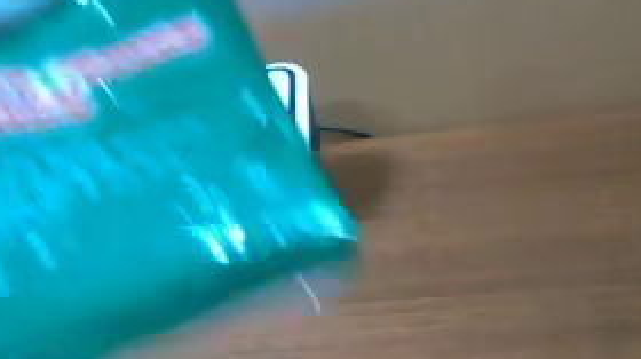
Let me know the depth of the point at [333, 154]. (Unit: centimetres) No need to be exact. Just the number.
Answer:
64
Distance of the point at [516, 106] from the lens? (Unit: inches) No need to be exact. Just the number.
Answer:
24
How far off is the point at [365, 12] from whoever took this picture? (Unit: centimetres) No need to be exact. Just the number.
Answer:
60
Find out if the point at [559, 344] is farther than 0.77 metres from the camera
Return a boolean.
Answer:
false
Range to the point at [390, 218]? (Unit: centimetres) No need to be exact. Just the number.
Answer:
52
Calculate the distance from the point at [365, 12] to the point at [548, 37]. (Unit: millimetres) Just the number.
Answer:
149
